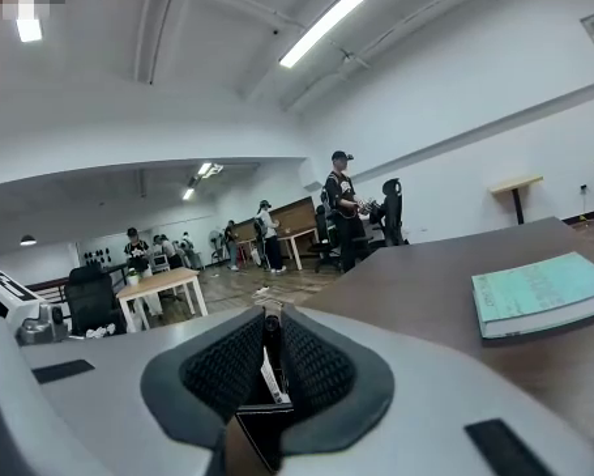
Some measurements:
Given 4 ft, is pixel [410, 68] nearer the camera than that? -> No.
Given 30 ft, is pixel [192, 209] nearer the camera than that? -> Yes.
Given 2.8 ft, is pixel [419, 85] nearer the camera than that? -> No.
Given 14 ft, is pixel [152, 143] nearer the camera than that? -> Yes.
